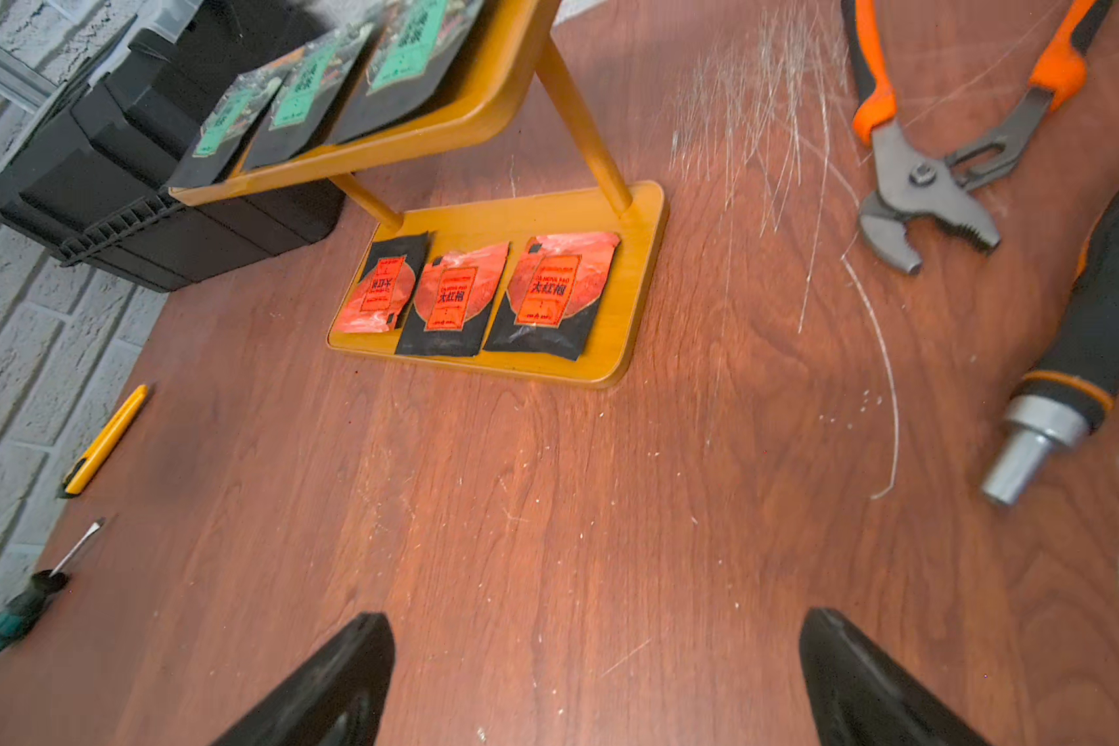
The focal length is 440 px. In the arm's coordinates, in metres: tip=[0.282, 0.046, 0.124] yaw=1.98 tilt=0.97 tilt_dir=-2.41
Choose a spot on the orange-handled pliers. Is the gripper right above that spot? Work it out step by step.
Orange-handled pliers: pixel (1060, 72)
Where the gripper would land: (713, 624)
Gap right in the image: about 0.177 m
Gap up in the image: about 0.207 m
Image right, in the arm's axes = (cos(yaw), sin(yaw)) = (cos(1.98), sin(1.98)) = (-0.398, 0.917)
Image up, in the arm's axes = (-sin(yaw), cos(yaw)) = (-0.917, -0.398)
Move = gap right * image right + gap up * image up = 0.177 * (-0.398, 0.917) + 0.207 * (-0.917, -0.398) = (-0.260, 0.080) m
Target = tip + move = (0.282, 0.046) + (-0.260, 0.080) = (0.022, 0.126) m
Distance to move = sqrt((-0.260)^2 + 0.080^2) = 0.272 m
Lined up (within 0.02 m)? 0.272 >= 0.02, so no
